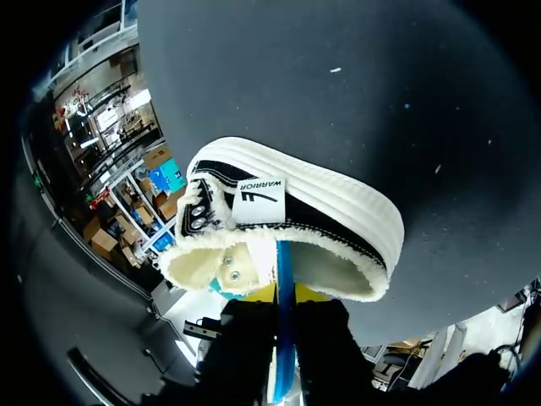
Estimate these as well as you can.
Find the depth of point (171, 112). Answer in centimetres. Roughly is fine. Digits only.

25

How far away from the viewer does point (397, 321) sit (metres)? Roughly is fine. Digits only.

0.18

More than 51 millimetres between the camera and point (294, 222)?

yep

